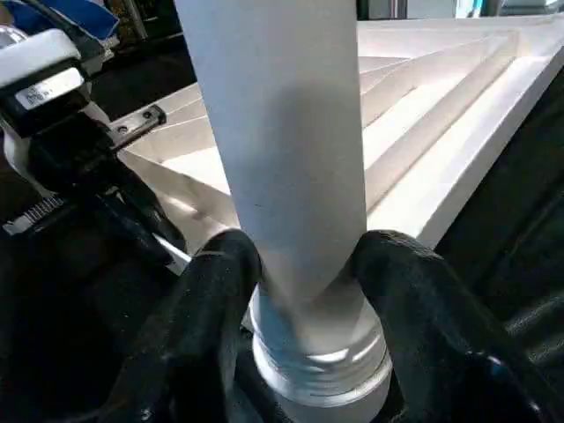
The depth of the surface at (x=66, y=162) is 18 centimetres.
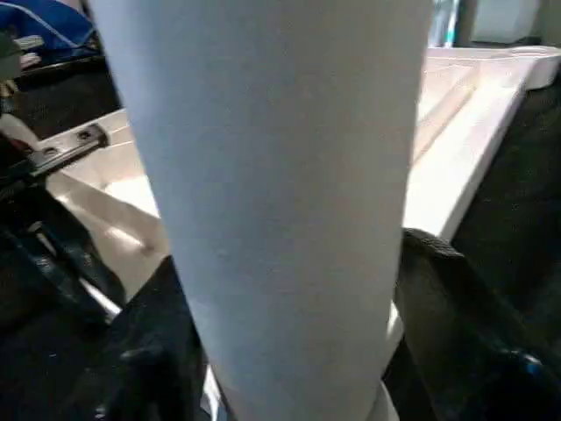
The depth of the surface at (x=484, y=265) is 16 centimetres.
